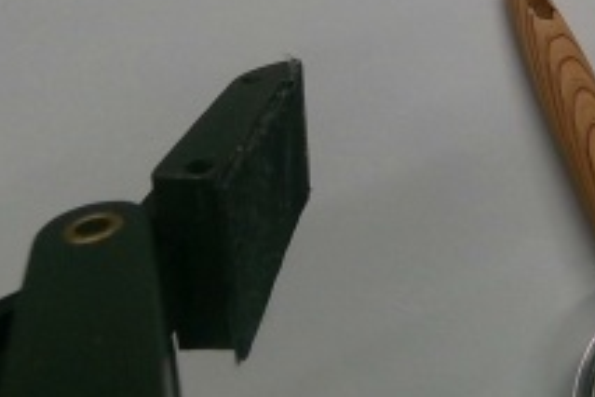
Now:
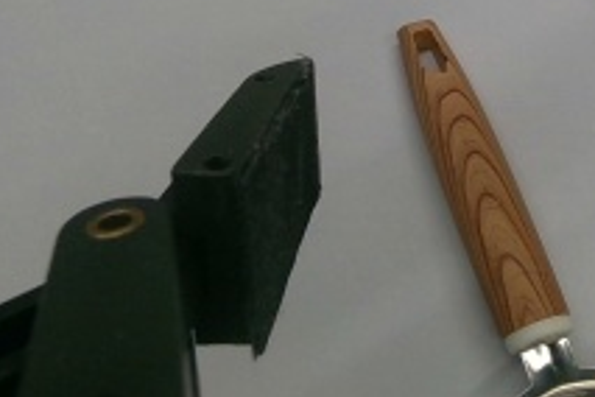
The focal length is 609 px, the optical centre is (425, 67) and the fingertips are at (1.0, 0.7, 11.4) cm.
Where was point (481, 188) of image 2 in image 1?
[591, 119]
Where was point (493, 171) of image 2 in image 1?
out of view
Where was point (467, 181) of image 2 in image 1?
[576, 112]
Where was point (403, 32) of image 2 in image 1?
out of view
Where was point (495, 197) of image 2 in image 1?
out of view
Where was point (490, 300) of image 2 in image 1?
out of view
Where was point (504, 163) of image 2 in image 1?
out of view
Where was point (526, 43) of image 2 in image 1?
out of view
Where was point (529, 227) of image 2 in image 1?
out of view
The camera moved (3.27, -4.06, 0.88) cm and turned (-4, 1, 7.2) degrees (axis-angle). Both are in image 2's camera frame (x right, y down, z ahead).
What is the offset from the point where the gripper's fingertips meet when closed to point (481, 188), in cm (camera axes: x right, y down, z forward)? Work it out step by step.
In image 1: (591, 119)
Lens distortion: small
With the camera's turn undone = (591, 119) rotated by (4, -1, -7.2) degrees = (582, 56)
Parallax in y = 56 - 188 = -132 px
Pixels from centre = 56 - 67 = -11 px
Depth = (focal length * move down - pixels from centre * move ahead) / parallax = (609 * (-4.06) - (-11) * 0.88) / (-132) = (-2472.54 - (-9.68)) / (-132) = -2462.86 / (-132) = 18.7 cm
Right of the camera = (x - centre x) * depth / focal length = (481 - 425) * 18.7 / 609 = 1.7 cm
Down from the camera = (y - centre y) * depth / focal length = (188 - 67) * 18.7 / 609 = 3.7 cm
From the fingertips = (right, down, depth) - fingertips = (1.7, 3.7, 18.7) - (1.0, 0.7, 11.4) = (0.7, 3.0, 7.3) cm
If I closed now, would that point be between the fingertips? no
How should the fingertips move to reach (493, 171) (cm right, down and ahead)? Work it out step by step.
In image 1: out of view, so can't triangulate
Depth ≈ 18.9 cm
Right of the camera = (x - centre x) * depth / focal length = (493 - 425) * 18.9 / 609 = 2.1 cm
Down from the camera = (y - centre y) * depth / focal length = (171 - 67) * 18.9 / 609 = 3.2 cm
From the fingertips = (right, down, depth) - fingertips = (2.1, 3.2, 18.9) - (1.0, 0.7, 11.4) = (1.1, 2.5, 7.5) cm
If I closed now, would that point be between the fingertips? no
